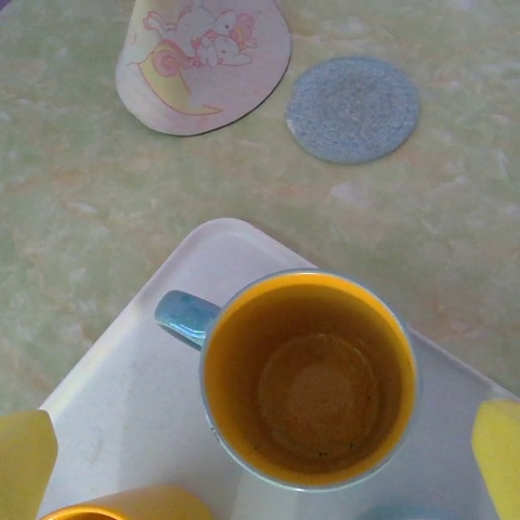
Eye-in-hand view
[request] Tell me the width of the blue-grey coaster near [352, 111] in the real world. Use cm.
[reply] About 10.5 centimeters across.
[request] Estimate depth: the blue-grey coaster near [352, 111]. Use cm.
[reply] It's roughly 34.1 centimeters from the lens.
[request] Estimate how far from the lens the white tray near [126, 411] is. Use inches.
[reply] Approximately 11.2 inches.
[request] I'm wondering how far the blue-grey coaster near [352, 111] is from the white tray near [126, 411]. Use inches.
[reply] Roughly 11.2 inches.
